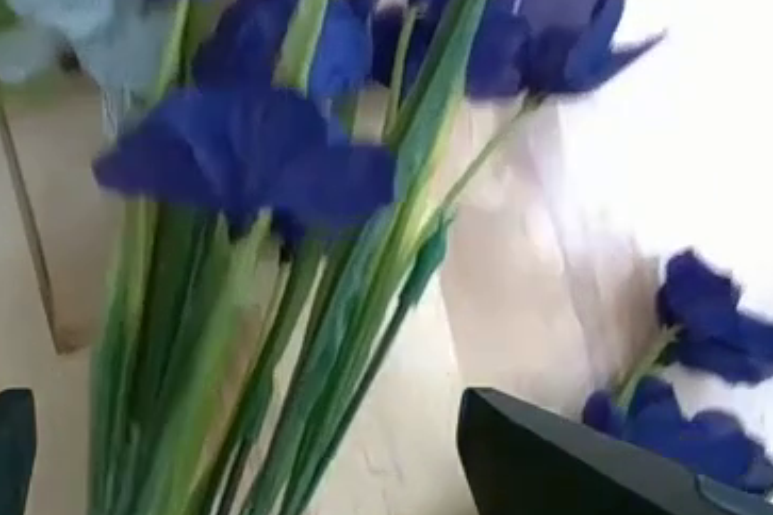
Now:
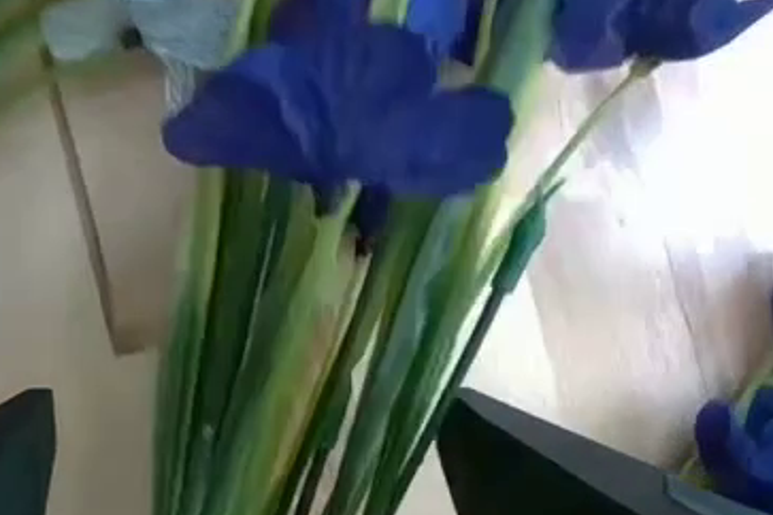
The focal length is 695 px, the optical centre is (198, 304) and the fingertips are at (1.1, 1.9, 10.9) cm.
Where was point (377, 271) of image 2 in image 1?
[299, 275]
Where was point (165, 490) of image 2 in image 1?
[99, 484]
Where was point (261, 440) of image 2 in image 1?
[186, 434]
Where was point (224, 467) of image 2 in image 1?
[152, 460]
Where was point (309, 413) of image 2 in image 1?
[238, 403]
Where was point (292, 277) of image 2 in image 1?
[210, 290]
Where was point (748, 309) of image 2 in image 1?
[635, 307]
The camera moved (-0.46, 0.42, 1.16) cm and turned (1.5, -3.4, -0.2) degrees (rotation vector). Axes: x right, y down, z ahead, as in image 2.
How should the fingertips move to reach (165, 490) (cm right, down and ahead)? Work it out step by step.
In image 1: (99, 484)
Lens distortion: small
Without the rotation = (99, 484) rotated by (-1.5, 3.4, 0.2) degrees = (140, 502)
Disparity in x = 140 - 165 = -25 px
Pixels from centre = 140 - 198 = -58 px
Depth = (focal length · move right - pixels from centre · move ahead) / disparity = (695 · (-0.46) - (-58) · 1.16) / (-25) = (-319.7 - (-67.28)) / (-25) = -252.42 / (-25) = 10.1 cm
Right of the camera = (x - centre x) · depth / focal length = (165 - 198) · 10.1 / 695 = -0.5 cm
Down from the camera = (y - centre y) · depth / focal length = (490 - 304) · 10.1 / 695 = 2.7 cm
From the fingertips = (right, down, depth) - fingertips = (-0.5, 2.7, 10.1) - (1.1, 1.9, 10.9) = (-1.6, 0.8, -0.8) cm
Between the fingers? yes
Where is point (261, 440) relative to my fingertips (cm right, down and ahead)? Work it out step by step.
In image 1: (186, 434)
Lens distortion: small
Without the rotation = (186, 434) rotated by (-1.5, 3.4, 0.2) degrees = (227, 453)
Disparity in x = 227 - 261 = -34 px
Pixels from centre = 227 - 198 = 29 px
Depth = (focal length · move right - pixels from centre · move ahead) / disparity = (695 · (-0.46) - 29 · 1.16) / (-34) = (-319.7 - 33.64) / (-34) = -353.34 / (-34) = 10.4 cm
Right of the camera = (x - centre x) · depth / focal length = (261 - 198) · 10.4 / 695 = 0.9 cm
Down from the camera = (y - centre y) · depth / focal length = (440 - 304) · 10.4 / 695 = 2.0 cm
From the fingertips = (right, down, depth) - fingertips = (0.9, 2.0, 10.4) - (1.1, 1.9, 10.9) = (-0.2, 0.1, -0.5) cm
Between the fingers? yes
